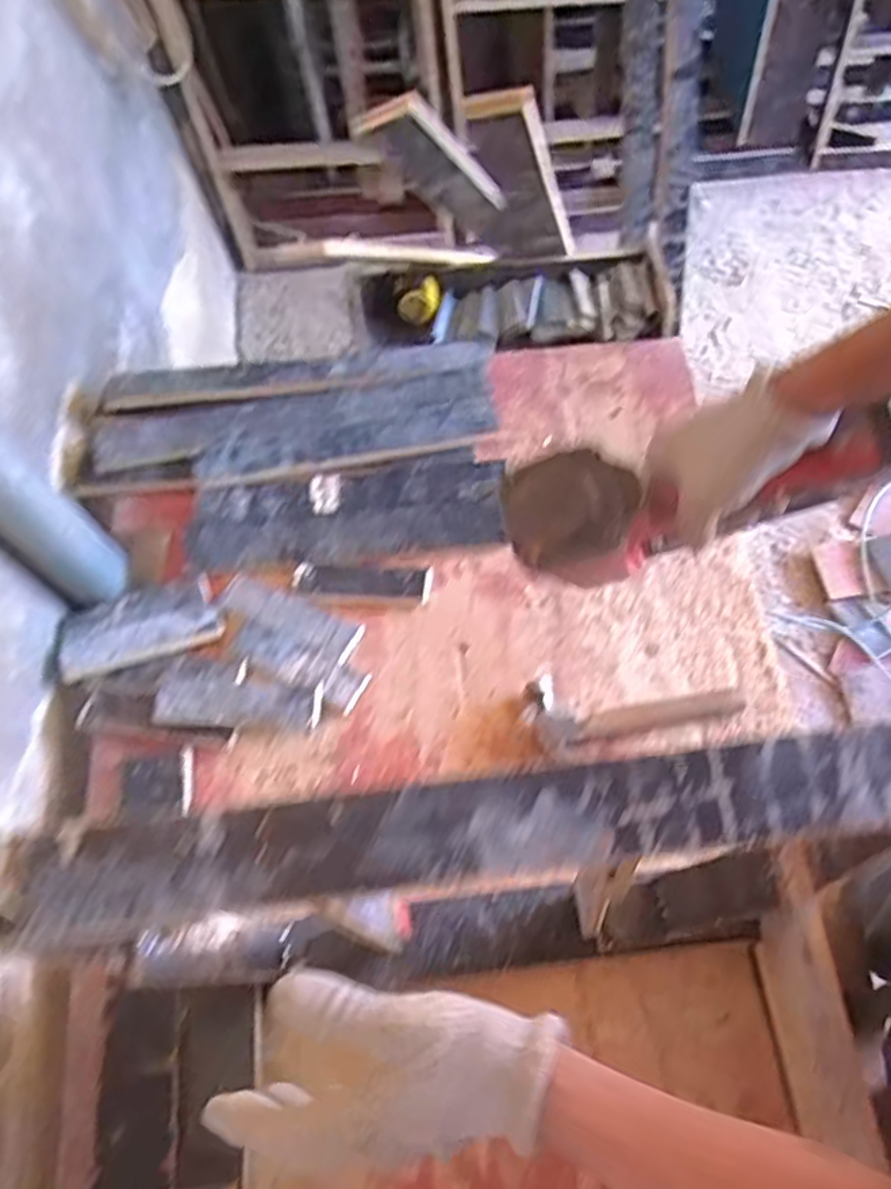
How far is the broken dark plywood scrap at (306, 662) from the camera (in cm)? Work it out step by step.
Opposite edges: (229, 640), (359, 699)
Real span ≈ 16.6 cm
Span in pixels = √((359 − 229)² + (699 − 640)²) = 143 px
Focal length ≈ 780 px
Depth = focal length × real span ÷ span in pixels = 780 × 16.6 ÷ 143 = 90.5 cm
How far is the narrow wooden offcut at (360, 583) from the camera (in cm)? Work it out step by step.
Opposite edges: (289, 582), (432, 585)
Real span ≈ 17.3 cm
Span in pixels = √((432 − 289)² + (585 − 582)²) = 143 px
Depth = focal length × real span ÷ span in pixels = 780 × 17.3 ÷ 143 = 94.4 cm
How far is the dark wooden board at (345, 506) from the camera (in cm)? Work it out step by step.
Opposite edges: (184, 540), (499, 497)
Real span ≈ 39.9 cm
Span in pixels = √((499 − 184)² + (540 − 497)²) = 318 px
Depth = focal length × real span ÷ span in pixels = 780 × 39.9 ÷ 318 = 97.9 cm
